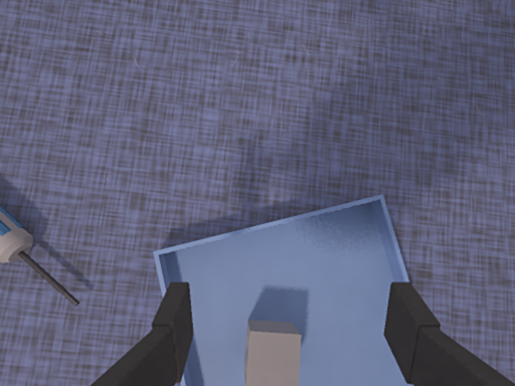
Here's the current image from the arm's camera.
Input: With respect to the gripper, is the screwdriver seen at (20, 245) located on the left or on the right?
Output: left
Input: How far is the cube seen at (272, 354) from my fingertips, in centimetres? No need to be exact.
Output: 6 centimetres
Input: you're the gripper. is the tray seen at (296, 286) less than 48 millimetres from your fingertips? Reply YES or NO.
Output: NO
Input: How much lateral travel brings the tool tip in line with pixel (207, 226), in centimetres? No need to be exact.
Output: left by 5 centimetres
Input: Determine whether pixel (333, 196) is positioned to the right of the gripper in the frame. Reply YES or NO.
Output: YES
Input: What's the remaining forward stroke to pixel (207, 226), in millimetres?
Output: 85 millimetres
